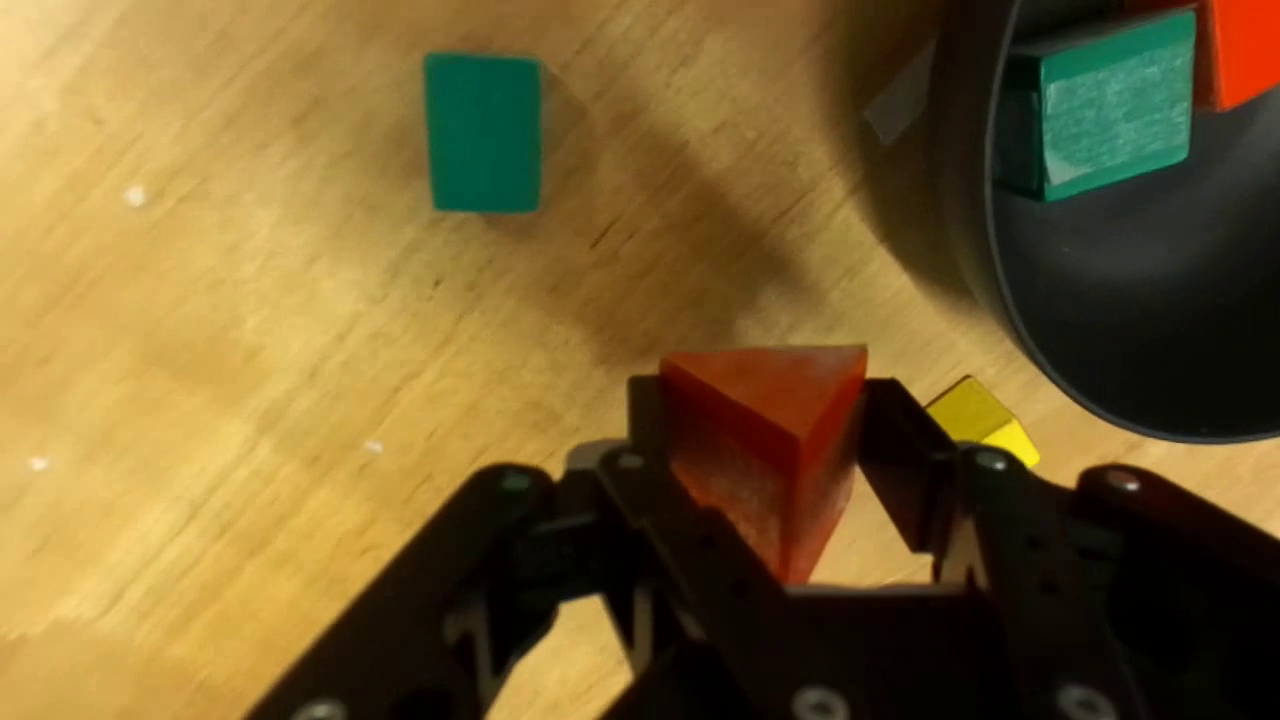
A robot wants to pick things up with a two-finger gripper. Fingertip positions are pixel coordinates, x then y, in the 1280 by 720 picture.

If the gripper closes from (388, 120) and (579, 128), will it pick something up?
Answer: Yes

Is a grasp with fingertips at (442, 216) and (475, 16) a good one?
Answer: Yes

